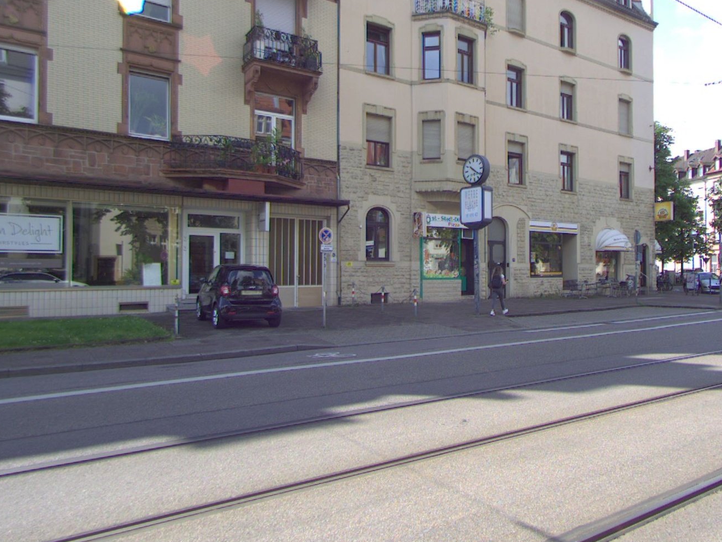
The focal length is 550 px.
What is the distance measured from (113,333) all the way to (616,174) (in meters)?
27.7

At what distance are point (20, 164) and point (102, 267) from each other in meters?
6.25

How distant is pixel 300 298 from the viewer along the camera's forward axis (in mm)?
19577

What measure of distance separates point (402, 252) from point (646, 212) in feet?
58.4

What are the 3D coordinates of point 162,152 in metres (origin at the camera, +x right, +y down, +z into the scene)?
(-5.99, -3.44, 16.81)

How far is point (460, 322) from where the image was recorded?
50.5 feet

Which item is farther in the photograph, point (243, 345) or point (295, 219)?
point (295, 219)

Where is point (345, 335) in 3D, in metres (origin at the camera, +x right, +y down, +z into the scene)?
(-0.35, 1.45, 12.81)

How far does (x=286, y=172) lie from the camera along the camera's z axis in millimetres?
18463

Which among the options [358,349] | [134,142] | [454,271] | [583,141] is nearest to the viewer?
[358,349]

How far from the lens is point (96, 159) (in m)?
15.9

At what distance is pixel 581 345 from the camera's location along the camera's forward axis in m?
10.5

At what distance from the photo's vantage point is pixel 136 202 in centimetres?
1709

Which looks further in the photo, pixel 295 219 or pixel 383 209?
pixel 383 209

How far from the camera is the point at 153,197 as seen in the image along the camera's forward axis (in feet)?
54.8

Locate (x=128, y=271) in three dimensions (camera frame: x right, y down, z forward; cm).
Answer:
(-790, -2, 1908)

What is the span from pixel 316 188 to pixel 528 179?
37.4 ft

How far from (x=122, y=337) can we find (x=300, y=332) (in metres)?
3.79

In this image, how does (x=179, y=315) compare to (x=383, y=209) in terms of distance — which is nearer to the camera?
(x=179, y=315)

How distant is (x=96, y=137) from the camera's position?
626 inches

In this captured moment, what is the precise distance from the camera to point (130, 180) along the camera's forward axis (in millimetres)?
15534

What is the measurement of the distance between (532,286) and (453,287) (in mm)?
5013

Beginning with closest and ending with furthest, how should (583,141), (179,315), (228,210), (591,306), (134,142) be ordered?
(179,315) < (134,142) < (228,210) < (591,306) < (583,141)
